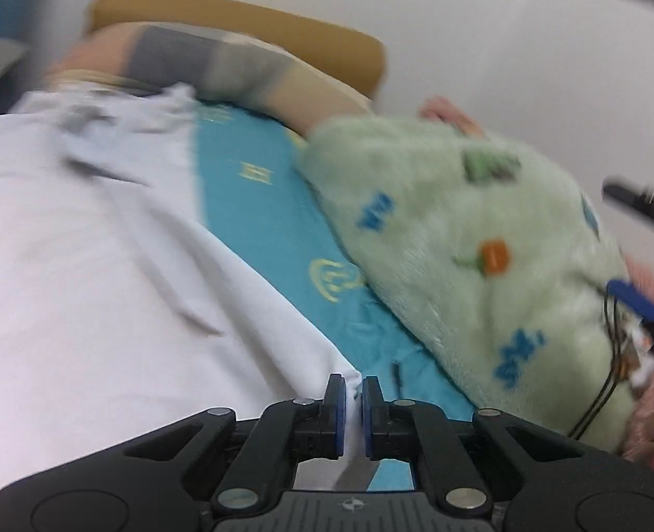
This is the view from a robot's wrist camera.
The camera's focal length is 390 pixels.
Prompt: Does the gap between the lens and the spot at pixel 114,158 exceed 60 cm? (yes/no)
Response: No

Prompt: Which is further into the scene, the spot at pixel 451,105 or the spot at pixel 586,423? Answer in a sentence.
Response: Given the spot at pixel 451,105 and the spot at pixel 586,423, the farther one from the lens is the spot at pixel 451,105.

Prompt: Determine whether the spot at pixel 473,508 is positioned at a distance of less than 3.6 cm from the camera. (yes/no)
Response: No

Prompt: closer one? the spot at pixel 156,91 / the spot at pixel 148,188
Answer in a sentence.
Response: Between the spot at pixel 156,91 and the spot at pixel 148,188, the one more in the foreground is the spot at pixel 148,188.

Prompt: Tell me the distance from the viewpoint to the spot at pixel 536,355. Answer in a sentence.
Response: The distance from the camera to the spot at pixel 536,355 is 34.0 cm.

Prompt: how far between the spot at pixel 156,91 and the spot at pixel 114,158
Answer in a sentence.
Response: The distance of the spot at pixel 156,91 from the spot at pixel 114,158 is about 27.9 cm.

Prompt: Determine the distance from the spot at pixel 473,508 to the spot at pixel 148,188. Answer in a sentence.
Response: A string stretched from the spot at pixel 473,508 to the spot at pixel 148,188 would measure 40.3 cm.

